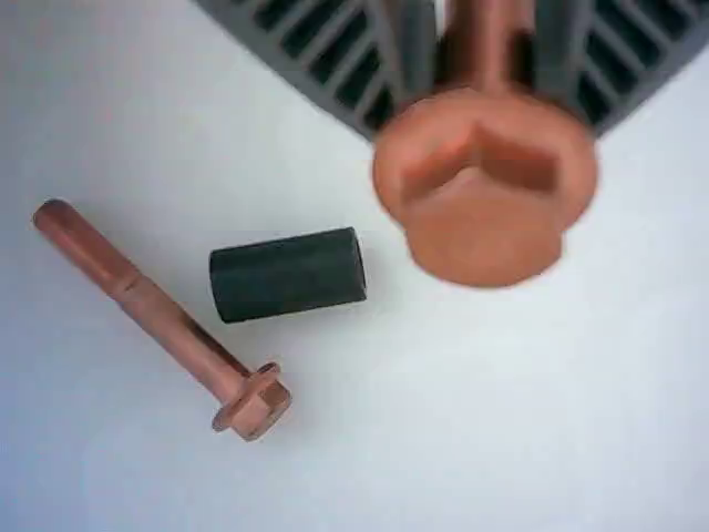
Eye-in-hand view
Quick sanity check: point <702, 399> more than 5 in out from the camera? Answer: Yes.
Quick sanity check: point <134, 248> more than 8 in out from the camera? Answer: Yes.
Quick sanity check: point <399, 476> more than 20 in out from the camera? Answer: No.
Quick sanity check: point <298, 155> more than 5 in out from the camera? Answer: Yes.
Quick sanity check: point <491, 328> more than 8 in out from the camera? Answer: Yes.
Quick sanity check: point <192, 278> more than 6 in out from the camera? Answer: Yes.
